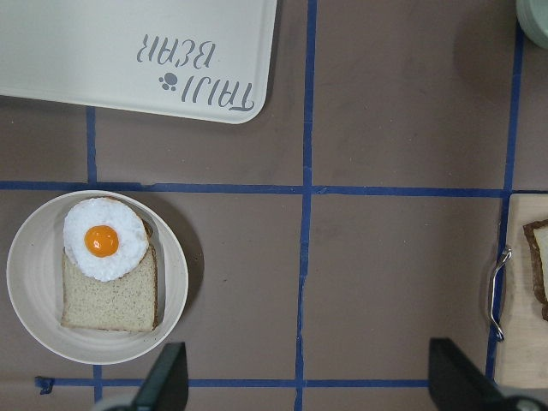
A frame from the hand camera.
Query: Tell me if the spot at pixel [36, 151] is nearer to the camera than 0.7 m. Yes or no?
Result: Yes.
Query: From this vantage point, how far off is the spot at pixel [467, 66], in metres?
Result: 0.449 m.
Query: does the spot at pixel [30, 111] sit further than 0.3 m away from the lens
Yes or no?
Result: Yes.
